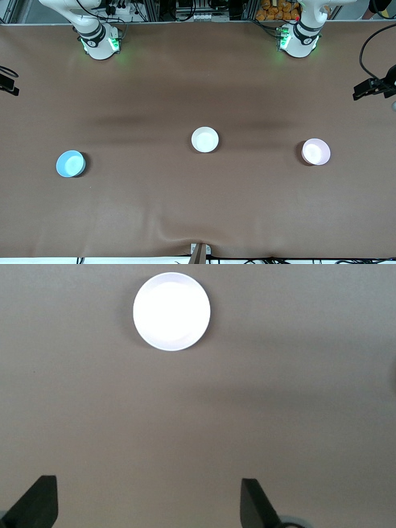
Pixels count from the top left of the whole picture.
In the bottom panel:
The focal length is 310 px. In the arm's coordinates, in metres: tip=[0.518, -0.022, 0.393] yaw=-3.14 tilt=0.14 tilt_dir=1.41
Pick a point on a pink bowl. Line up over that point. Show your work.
Pink bowl: at (171, 311)
Going straight down, the gripper lands at: (168, 363)
Offset right in the image ≈ 0.007 m
Offset up in the image ≈ 0.090 m
Image right, in the arm's axes = (cos(yaw), sin(yaw)) = (cos(-3.14), sin(-3.14)) = (-1.000, -0.002)
Image up, in the arm's axes = (-sin(yaw), cos(yaw)) = (0.002, -1.000)
Move = offset right * image right + offset up * image up = 0.007 * (-1.000, -0.002) + 0.090 * (0.002, -1.000) = (-0.007, -0.090) m
New position = tip + move = (0.518, -0.022) + (-0.007, -0.090) = (0.511, -0.112) m
Distance to move = sqrt((-0.007)^2 + (-0.090)^2) = 0.090 m
Lined up to begin with (within 0.02 m)? 0.090 >= 0.02, so no
